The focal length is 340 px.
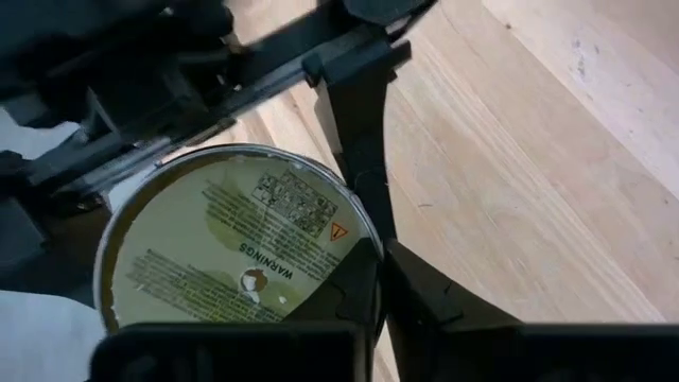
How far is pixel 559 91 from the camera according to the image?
0.822ft

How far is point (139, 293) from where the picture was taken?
0.349ft

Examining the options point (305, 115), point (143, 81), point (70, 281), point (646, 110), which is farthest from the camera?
point (305, 115)

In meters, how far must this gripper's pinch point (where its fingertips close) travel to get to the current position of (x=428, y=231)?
0.20

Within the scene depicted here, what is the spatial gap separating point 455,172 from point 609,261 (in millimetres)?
120

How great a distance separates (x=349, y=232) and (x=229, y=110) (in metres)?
0.06

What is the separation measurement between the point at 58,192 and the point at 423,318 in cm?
11.6

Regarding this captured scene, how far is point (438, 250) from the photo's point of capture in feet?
0.94

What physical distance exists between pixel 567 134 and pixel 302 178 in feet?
0.74

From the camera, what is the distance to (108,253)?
0.10 meters

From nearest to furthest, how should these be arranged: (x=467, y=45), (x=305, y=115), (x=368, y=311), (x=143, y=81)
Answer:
1. (x=368, y=311)
2. (x=143, y=81)
3. (x=467, y=45)
4. (x=305, y=115)

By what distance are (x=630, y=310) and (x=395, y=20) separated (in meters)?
0.24

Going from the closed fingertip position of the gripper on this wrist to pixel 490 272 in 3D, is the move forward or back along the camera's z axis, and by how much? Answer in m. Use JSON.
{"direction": "forward", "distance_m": 0.155}

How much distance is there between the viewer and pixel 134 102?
0.09 meters

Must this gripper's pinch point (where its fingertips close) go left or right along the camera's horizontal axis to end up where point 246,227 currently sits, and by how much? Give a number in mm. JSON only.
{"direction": "left", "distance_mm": 40}

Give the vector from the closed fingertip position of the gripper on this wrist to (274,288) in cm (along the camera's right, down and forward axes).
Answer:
(-3.2, 1.2, 0.1)

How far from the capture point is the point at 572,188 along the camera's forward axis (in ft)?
0.79

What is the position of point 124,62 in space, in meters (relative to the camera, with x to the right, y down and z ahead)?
(-0.058, -0.036, 0.091)

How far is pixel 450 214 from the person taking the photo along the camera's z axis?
11.21 inches

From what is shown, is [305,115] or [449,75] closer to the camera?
[449,75]

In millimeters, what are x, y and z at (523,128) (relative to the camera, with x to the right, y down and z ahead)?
(140, -50, 261)

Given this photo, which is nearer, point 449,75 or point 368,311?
point 368,311

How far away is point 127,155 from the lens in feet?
0.36

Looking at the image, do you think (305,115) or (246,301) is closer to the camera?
(246,301)

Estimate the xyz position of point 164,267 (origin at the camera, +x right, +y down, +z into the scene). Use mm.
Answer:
(-55, 23, 107)

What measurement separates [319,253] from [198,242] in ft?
0.12

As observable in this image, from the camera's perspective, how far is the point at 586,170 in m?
0.24
